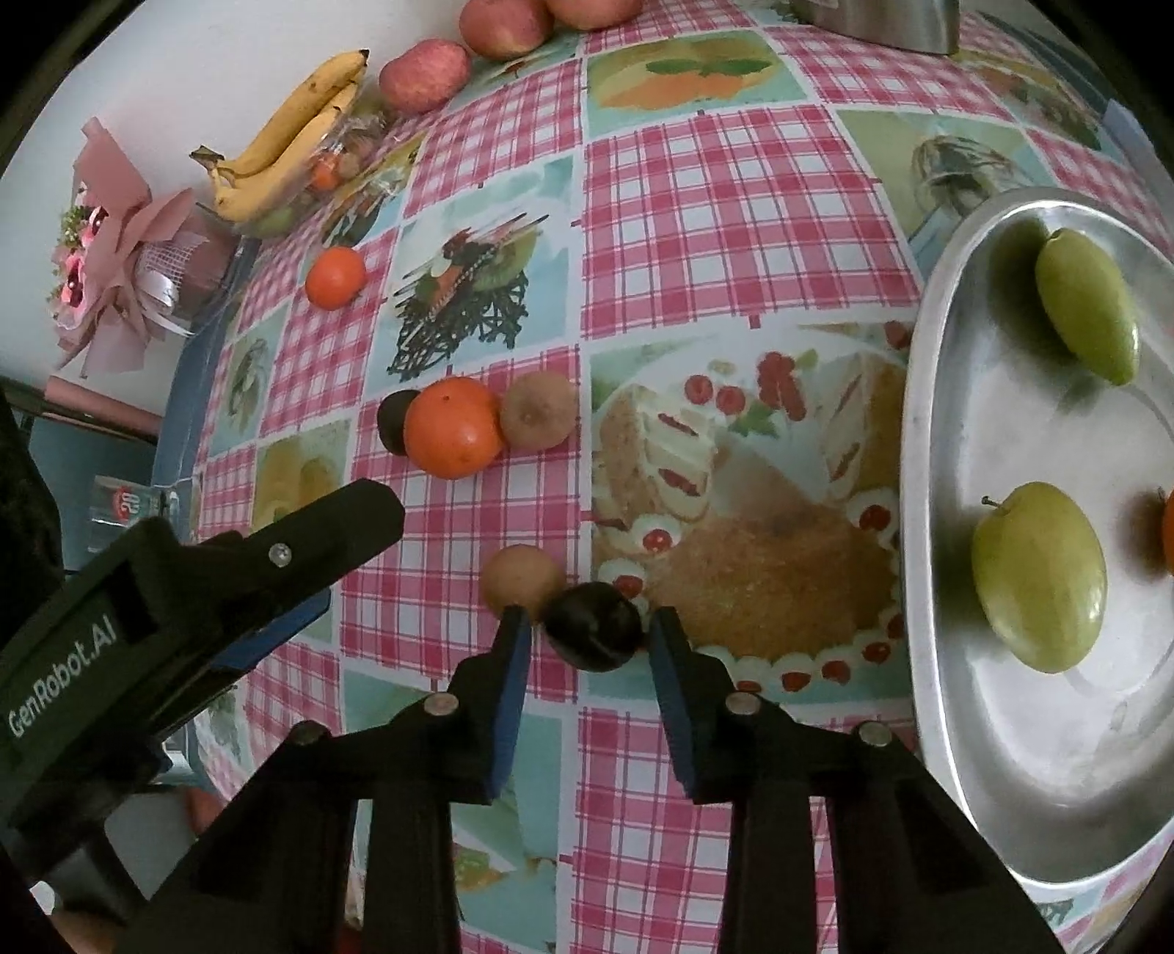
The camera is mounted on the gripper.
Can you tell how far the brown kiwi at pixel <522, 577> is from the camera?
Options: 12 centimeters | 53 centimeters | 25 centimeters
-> 12 centimeters
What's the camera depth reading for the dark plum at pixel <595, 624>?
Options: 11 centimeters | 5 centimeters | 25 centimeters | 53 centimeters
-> 11 centimeters
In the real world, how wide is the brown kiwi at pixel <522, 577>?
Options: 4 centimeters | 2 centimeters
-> 2 centimeters
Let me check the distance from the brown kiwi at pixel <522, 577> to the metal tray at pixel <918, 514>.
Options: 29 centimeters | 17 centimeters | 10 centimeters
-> 10 centimeters
